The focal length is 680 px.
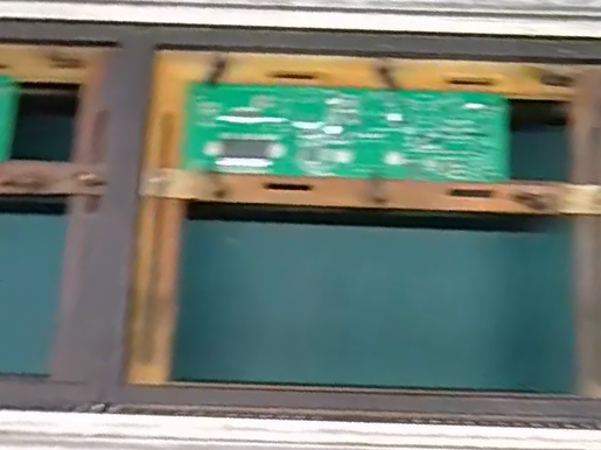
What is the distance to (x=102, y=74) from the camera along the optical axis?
0.42 m

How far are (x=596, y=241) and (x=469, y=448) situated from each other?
0.14 metres

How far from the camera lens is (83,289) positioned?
15.73 inches

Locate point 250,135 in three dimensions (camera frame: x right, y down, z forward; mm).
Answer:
(-30, -55, 412)

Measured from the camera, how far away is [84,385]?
0.39 metres

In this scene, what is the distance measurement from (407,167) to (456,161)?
0.03 m

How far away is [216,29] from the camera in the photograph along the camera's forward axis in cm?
41.4

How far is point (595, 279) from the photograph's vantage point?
1.270 feet

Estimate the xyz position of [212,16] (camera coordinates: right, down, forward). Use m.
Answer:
(-0.053, -0.128, 0.413)

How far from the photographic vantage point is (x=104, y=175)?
0.41m

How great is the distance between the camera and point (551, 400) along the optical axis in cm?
38.4

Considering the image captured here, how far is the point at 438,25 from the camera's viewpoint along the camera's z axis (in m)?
0.41

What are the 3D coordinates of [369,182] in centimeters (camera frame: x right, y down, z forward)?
(4.2, -2.6, 40.3)

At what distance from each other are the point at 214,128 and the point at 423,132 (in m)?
0.13

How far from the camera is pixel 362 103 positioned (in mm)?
409

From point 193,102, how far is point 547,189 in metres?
0.22

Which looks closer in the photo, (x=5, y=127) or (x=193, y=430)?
(x=193, y=430)

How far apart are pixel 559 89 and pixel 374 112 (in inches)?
4.56

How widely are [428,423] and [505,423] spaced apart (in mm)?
43
